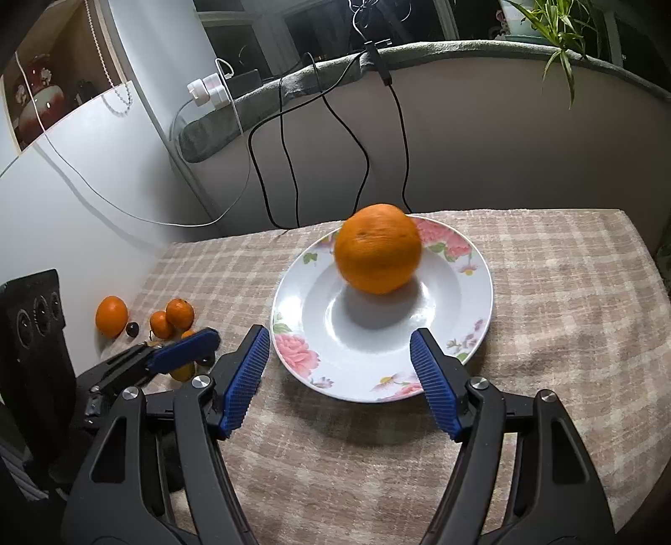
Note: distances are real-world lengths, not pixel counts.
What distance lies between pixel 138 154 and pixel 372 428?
0.614m

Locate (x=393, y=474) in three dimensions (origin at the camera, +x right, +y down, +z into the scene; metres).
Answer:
(0.035, 0.133, 0.121)

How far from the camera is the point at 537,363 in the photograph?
134 millimetres

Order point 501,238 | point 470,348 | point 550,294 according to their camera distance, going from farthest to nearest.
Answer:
point 501,238 > point 550,294 > point 470,348

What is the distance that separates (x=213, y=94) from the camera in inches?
13.08

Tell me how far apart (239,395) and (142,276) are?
50.3cm

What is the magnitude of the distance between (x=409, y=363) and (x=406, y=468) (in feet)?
0.242

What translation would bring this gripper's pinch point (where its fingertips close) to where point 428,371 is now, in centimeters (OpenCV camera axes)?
(3.4, 0.5, -3.8)

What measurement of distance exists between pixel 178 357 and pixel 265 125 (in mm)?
384

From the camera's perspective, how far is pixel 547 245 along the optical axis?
0.647 feet

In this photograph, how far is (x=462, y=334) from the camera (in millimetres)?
154

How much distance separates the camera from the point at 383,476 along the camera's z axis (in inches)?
4.79

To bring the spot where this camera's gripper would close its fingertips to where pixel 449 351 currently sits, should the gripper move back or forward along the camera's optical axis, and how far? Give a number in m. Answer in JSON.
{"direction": "forward", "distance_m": 0.020}

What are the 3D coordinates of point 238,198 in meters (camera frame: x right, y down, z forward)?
(-0.218, -0.146, 0.524)

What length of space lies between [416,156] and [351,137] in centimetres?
10.5

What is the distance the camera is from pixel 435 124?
0.316 meters

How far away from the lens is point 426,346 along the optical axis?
3.91 inches

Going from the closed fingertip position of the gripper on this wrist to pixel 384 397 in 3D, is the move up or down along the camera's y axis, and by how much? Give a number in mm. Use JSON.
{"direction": "down", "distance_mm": 41}

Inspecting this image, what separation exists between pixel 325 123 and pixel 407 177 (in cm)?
15.7

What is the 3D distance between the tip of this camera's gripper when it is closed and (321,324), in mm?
89

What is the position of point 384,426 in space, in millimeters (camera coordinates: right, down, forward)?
(32, 109, 149)

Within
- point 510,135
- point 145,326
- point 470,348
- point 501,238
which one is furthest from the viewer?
point 145,326

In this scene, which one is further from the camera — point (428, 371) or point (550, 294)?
point (550, 294)

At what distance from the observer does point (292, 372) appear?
0.538 feet

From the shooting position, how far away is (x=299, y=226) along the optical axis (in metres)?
0.533

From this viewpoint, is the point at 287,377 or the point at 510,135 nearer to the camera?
the point at 287,377

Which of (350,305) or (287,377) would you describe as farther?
(350,305)
